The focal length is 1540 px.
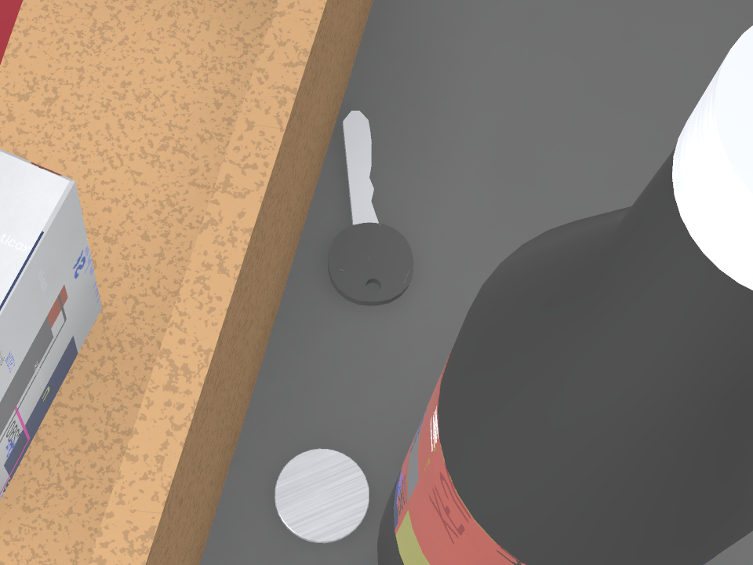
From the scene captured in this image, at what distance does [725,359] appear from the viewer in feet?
0.64

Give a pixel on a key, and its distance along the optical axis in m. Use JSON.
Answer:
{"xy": [366, 238], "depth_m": 0.405}

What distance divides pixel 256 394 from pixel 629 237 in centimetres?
20.3

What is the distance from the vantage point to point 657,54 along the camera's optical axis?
43.8cm

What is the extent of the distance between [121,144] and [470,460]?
190 millimetres

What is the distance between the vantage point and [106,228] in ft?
1.31

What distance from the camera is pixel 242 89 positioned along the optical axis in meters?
0.42

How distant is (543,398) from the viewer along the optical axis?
0.748 feet

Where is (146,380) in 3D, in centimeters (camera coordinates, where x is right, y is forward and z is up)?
(-5.8, 38.6, -2.4)

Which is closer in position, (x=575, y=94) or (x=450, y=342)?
(x=450, y=342)

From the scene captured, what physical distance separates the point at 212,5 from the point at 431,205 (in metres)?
0.08

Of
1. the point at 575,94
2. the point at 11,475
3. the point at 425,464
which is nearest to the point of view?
the point at 425,464

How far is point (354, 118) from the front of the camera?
0.42 m

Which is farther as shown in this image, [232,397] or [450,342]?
[450,342]

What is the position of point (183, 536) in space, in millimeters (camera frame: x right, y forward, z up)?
(-39, 307, -51)

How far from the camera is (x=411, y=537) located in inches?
12.57

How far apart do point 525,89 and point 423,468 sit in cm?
16.9

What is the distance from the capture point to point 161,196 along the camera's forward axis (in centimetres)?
40.4
